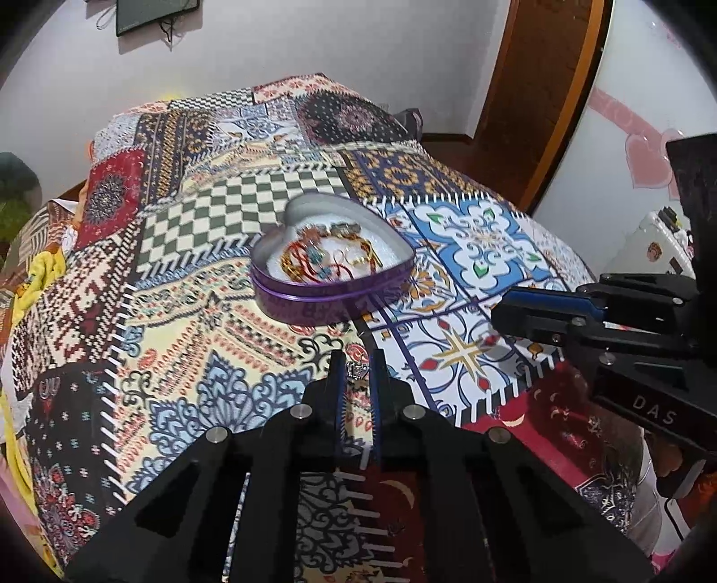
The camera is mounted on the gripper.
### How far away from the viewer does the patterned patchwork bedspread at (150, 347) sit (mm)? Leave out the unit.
139

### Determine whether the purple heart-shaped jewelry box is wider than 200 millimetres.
nope

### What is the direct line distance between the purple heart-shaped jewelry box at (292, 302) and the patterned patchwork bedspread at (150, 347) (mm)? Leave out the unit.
105

